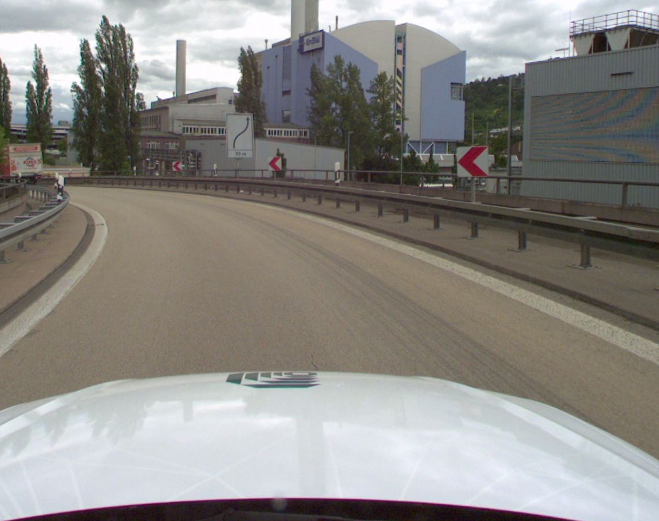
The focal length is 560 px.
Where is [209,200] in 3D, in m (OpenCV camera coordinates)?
(-4.96, -2.39, 22.09)

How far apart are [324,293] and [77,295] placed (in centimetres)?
302

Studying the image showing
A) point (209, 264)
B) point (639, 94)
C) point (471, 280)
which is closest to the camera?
point (471, 280)

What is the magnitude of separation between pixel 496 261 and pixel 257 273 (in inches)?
125

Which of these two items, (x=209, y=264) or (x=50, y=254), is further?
(x=50, y=254)

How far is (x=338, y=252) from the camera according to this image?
931 cm

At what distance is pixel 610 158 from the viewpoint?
40719 millimetres

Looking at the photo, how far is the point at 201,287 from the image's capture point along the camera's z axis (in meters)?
7.11

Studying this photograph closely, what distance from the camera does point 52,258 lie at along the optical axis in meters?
8.99

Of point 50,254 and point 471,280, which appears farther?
point 50,254

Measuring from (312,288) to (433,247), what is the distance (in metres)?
3.17

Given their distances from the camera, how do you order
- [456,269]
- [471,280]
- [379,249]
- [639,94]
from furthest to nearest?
1. [639,94]
2. [379,249]
3. [456,269]
4. [471,280]

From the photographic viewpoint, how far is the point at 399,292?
6.58m

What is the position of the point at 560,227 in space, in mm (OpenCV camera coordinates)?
(2758, -437, 7167)

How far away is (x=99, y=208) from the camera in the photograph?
2076 centimetres

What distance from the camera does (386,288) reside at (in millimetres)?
6718

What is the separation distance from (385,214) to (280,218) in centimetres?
269

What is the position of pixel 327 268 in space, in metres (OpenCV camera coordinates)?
(-0.07, 0.10, 7.95)

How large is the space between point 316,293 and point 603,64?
4106 cm

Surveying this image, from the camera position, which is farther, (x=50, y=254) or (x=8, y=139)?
(x=8, y=139)

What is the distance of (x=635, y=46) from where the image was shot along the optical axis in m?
40.5

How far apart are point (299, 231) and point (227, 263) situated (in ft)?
11.8

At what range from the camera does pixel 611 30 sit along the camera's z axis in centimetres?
4039
